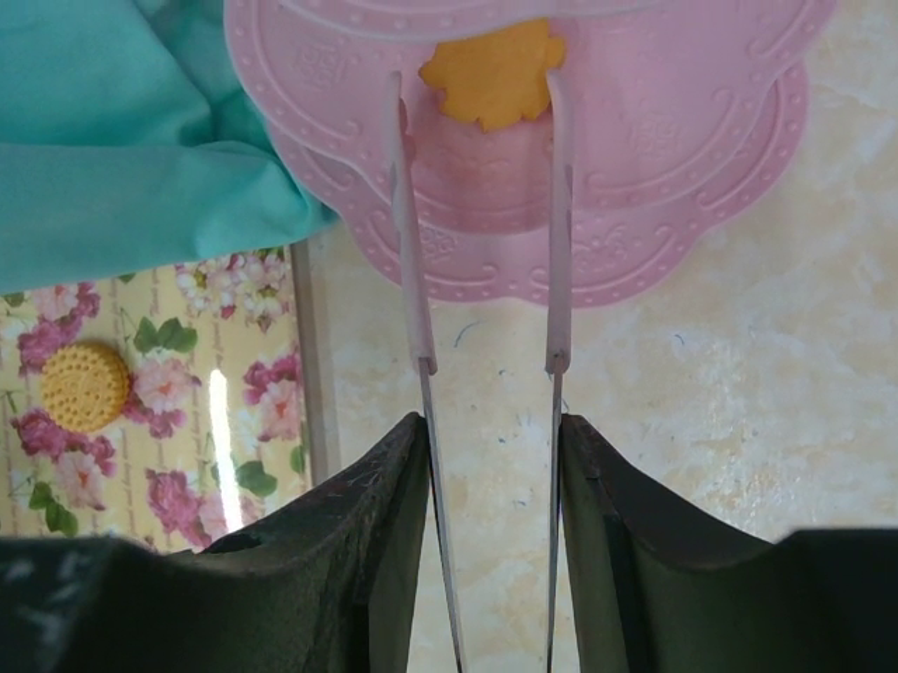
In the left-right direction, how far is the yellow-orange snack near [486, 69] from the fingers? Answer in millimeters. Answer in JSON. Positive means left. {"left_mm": 4}
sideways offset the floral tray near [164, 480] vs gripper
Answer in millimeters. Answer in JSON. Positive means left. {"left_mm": 188}
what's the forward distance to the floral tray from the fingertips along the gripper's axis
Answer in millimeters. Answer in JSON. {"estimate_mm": 75}
